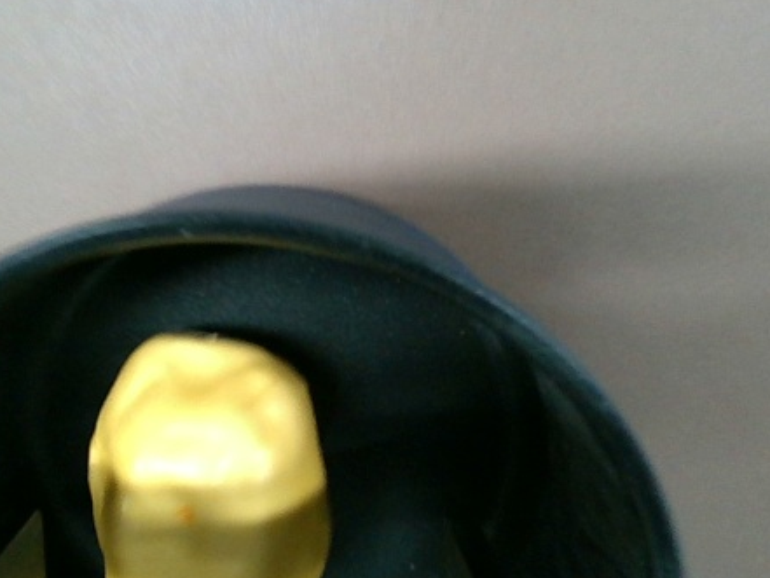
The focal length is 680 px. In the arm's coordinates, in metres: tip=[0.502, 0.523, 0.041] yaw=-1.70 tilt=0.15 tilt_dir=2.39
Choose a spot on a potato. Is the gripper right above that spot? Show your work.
Potato: at (212, 502)
Spot straight below the gripper: (248, 531)
Error right in the image ~ -0.007 m
Error up in the image ~ 0.013 m
Image right, in the arm's axes = (cos(yaw), sin(yaw)) = (cos(-1.70), sin(-1.70)) = (-0.129, -0.992)
Image up, in the arm's axes = (-sin(yaw), cos(yaw)) = (0.992, -0.129)
Move = error right * image right + error up * image up = -0.007 * (-0.129, -0.992) + 0.013 * (0.992, -0.129) = (0.014, 0.005) m
Target = tip + move = (0.502, 0.523) + (0.014, 0.005) = (0.516, 0.528) m
Length of the move = sqrt(0.014**2 + 0.005**2) = 0.015 m
Lined up (within 0.02 m)? 0.015 < 0.02, so yes
